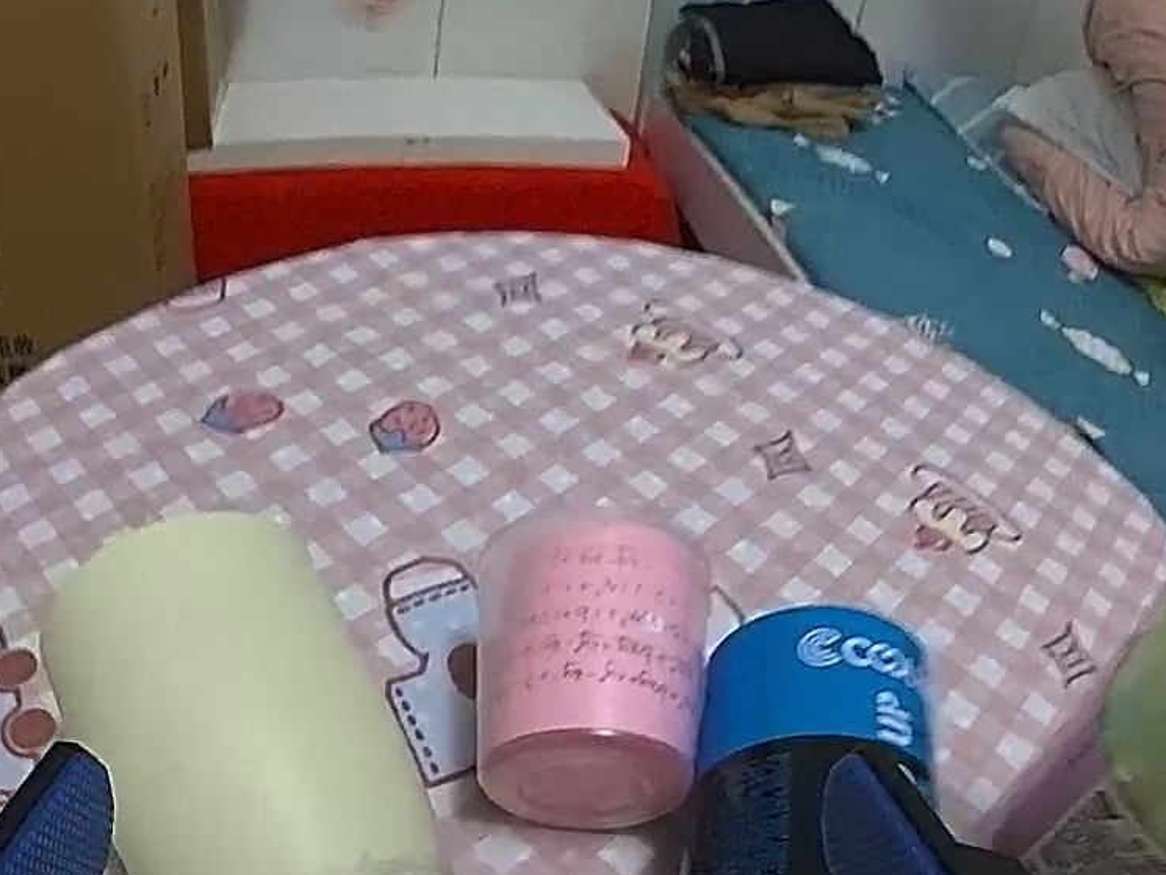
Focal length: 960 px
Query: Hauling the pink cup at 592,622 over to the blue can at 809,672, which side of the pink cup at 592,622 is the trailing side, left or right?
Result: Left.
Query: Suppose something hits the pink cup at 592,622 on the side opposite the blue can at 809,672. Does the pink cup at 592,622 move right or left in the image?
Result: Right.
